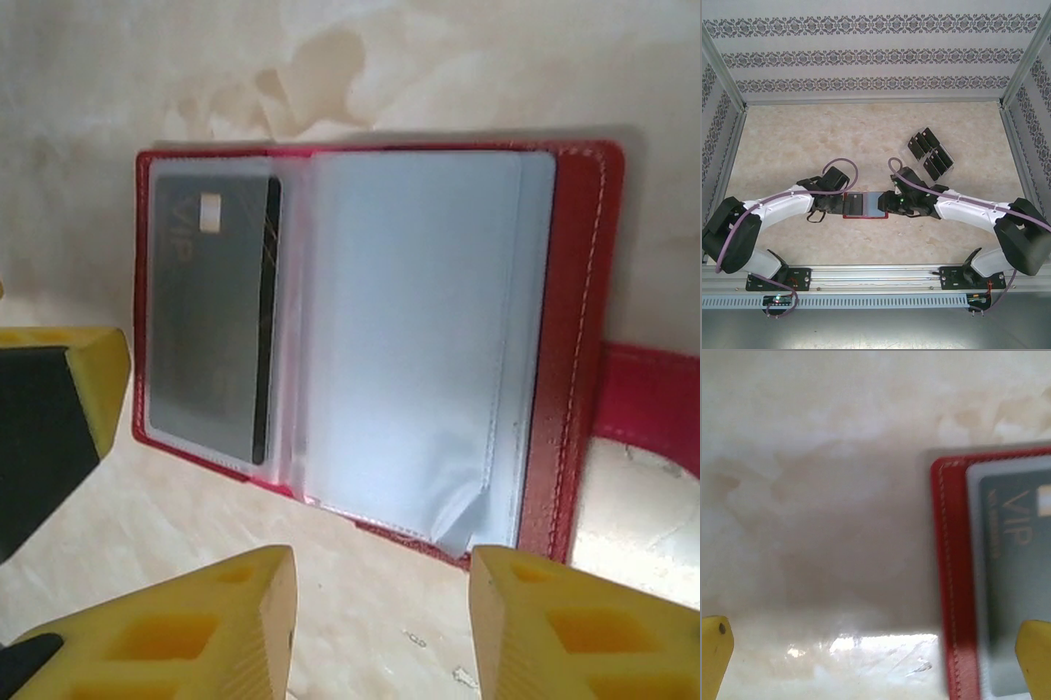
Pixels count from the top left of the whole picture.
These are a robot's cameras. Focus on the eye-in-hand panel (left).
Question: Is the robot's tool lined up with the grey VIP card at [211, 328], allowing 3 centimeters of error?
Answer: no

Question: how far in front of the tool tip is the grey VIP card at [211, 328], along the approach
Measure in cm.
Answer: 9.8 centimeters

